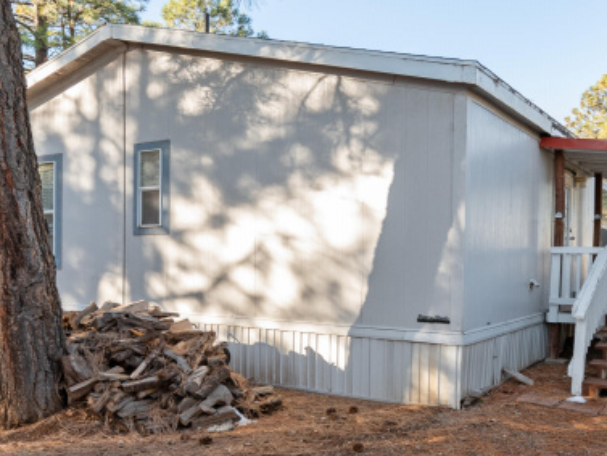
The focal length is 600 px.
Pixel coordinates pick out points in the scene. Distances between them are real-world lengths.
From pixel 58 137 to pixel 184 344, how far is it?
3.91 meters

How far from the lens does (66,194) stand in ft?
26.4

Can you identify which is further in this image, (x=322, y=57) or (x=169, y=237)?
(x=169, y=237)

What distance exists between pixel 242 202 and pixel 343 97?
61.4 inches

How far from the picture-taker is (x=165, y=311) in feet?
22.0

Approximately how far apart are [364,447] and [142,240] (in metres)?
4.08

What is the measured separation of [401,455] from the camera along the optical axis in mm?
4043

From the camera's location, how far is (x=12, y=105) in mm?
4893

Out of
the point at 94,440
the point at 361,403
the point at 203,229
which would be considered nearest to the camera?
the point at 94,440

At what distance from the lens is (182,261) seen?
6934 millimetres

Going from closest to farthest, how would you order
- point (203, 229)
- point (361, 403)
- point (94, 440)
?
point (94, 440), point (361, 403), point (203, 229)

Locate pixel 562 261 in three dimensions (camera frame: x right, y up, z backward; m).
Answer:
(3.27, -0.43, -7.20)

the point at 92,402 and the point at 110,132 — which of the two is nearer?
the point at 92,402

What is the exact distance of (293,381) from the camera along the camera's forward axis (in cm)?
618

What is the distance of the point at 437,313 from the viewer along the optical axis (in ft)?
17.6

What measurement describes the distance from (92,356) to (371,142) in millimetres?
3167

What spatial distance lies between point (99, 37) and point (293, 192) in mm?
3164

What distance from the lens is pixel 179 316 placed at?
22.3 feet

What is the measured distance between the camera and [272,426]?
16.0ft

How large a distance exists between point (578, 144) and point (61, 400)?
6.13m

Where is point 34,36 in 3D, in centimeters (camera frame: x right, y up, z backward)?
(-649, 465, -1553)

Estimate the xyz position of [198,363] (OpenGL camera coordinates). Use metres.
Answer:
(-0.91, -1.22, -5.41)
